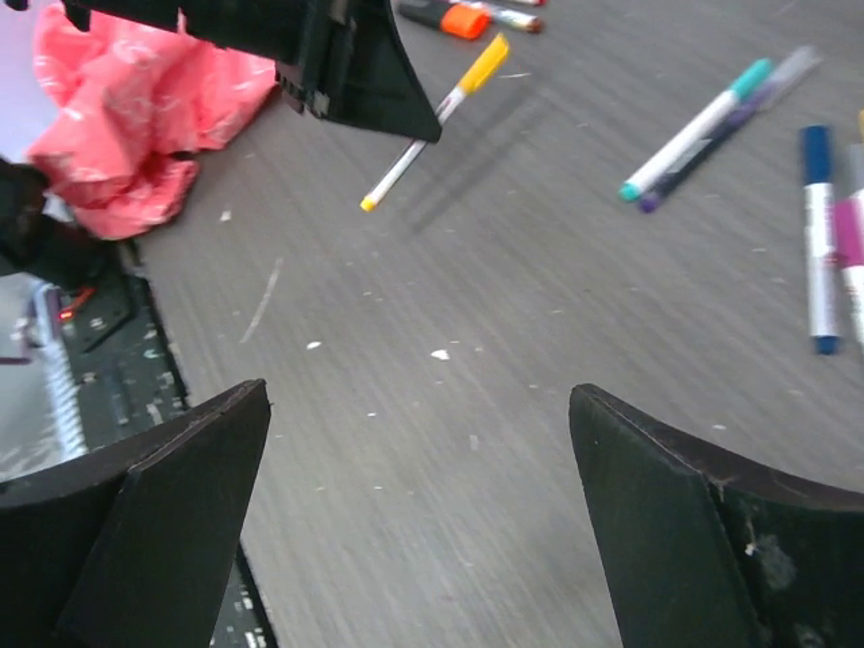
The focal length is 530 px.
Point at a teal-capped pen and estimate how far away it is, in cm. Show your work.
Location: (758, 73)
Edge pixels: (625, 199), (772, 64)
Apparent span = √((772 − 625)² + (199 − 64)²) = 200 px
True span ≈ 12.8 cm
Distance = focal length × true span / apparent span = 530 × 12.8 / 200 = 33.9 cm
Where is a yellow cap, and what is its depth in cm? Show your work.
Location: (493, 57)
Edge pixels: (464, 92), (506, 41)
Apparent span = √((506 − 464)² + (92 − 41)²) = 66 px
True span ≈ 4.1 cm
Distance = focal length × true span / apparent span = 530 × 4.1 / 66 = 32.9 cm
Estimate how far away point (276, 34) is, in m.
0.27
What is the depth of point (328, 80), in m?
0.29
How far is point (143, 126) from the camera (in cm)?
50.8
